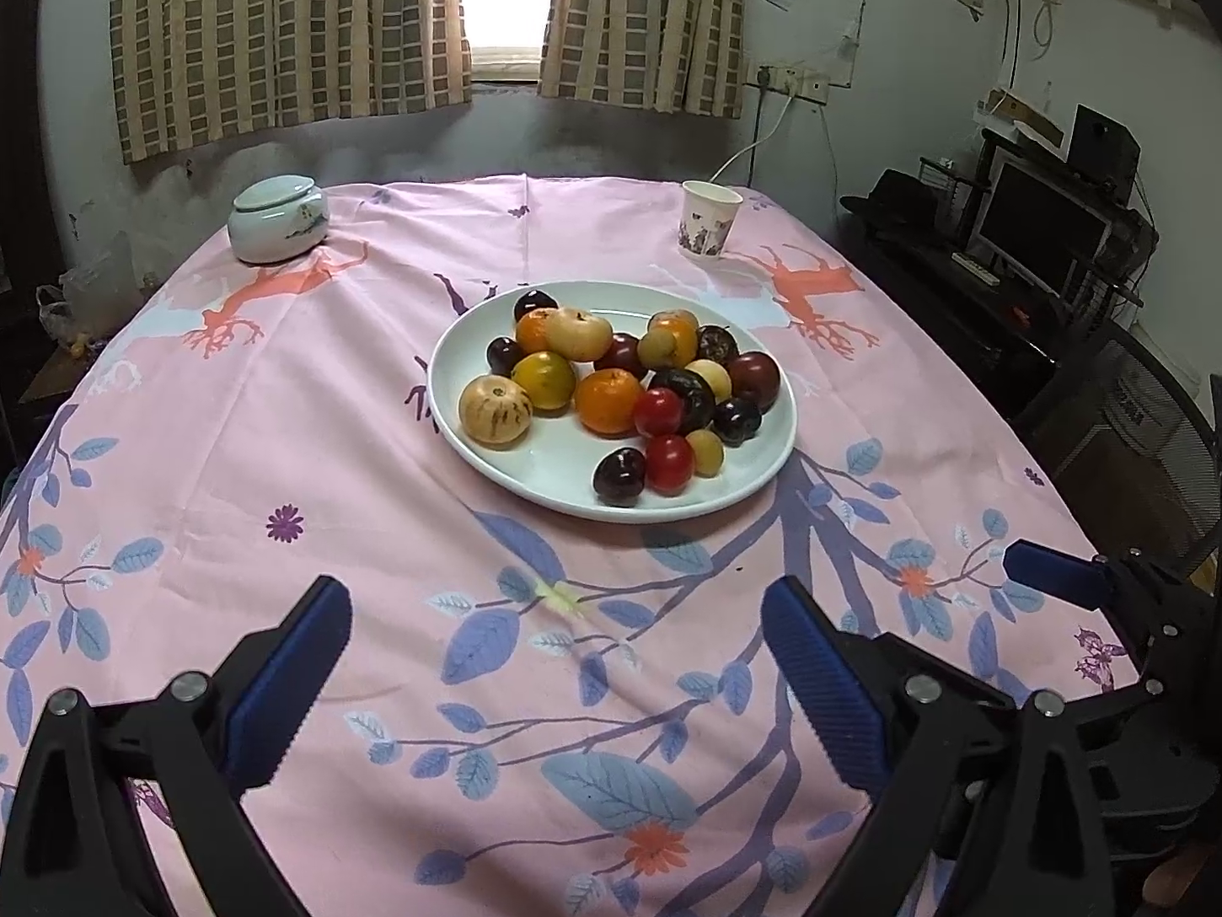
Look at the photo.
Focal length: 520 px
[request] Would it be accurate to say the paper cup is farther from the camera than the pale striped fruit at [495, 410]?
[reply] yes
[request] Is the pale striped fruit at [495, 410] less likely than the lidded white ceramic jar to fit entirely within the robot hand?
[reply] no
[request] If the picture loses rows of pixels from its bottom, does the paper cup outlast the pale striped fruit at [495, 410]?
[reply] yes
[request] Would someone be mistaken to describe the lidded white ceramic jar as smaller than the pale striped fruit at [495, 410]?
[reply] yes
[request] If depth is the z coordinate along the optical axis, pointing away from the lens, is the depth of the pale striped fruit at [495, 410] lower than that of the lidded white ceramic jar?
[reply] yes
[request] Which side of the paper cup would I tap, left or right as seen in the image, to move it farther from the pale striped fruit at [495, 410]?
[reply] left
